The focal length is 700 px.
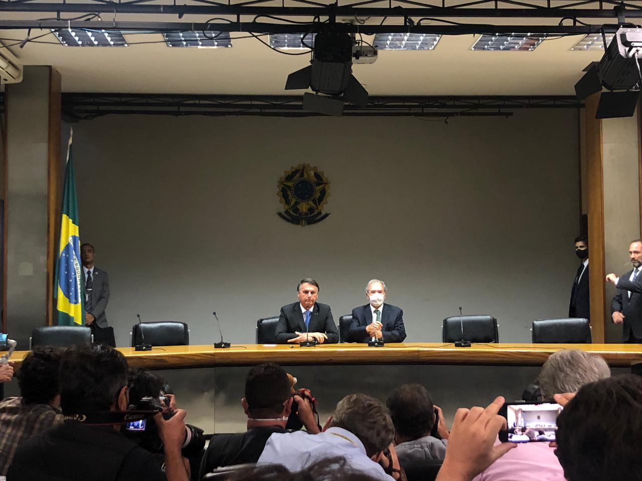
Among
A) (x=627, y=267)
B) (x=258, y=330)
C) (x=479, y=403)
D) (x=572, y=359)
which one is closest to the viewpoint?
(x=572, y=359)

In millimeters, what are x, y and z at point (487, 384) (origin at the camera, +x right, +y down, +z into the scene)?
(1200, 1034, 5039)

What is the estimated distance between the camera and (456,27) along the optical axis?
17.7ft

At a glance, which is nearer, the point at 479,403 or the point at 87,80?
the point at 479,403

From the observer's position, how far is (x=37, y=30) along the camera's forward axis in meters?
5.93

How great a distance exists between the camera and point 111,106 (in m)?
8.86

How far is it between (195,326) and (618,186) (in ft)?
17.4

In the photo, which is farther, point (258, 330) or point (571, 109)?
point (571, 109)

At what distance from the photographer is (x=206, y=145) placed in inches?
363

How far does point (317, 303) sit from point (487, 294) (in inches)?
157

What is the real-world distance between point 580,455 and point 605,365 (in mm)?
1520

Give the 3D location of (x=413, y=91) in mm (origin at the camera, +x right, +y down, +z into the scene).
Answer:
(1052, -1697, 7961)

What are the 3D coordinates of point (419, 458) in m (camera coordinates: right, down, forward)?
(0.34, 0.75, 2.42)

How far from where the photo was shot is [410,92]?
8.02m

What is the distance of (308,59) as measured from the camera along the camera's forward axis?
6.74 meters

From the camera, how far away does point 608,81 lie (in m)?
5.25

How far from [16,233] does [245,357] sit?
3.09 metres

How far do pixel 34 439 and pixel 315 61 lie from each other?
393 centimetres

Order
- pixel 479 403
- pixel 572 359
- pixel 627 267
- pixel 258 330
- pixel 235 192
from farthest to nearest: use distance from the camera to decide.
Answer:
pixel 235 192, pixel 627 267, pixel 258 330, pixel 479 403, pixel 572 359

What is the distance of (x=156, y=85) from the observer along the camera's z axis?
7664 millimetres

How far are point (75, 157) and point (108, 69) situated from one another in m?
2.36

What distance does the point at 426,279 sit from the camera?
9.29m

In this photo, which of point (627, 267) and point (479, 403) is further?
point (627, 267)
